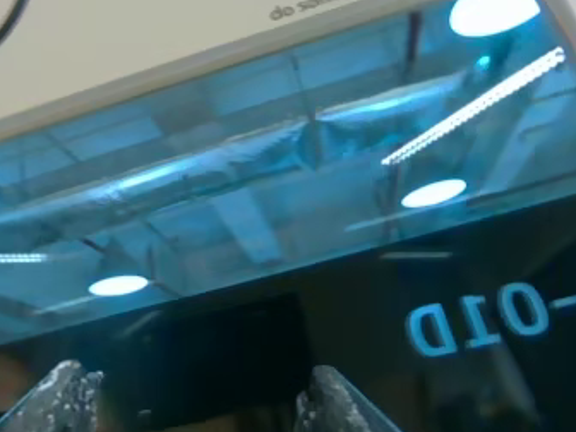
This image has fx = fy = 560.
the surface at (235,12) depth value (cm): 110.8
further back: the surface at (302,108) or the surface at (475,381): surface at (302,108)
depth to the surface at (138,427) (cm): 99.5
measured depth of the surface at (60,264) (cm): 112.3
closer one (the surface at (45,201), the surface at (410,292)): surface at (410,292)
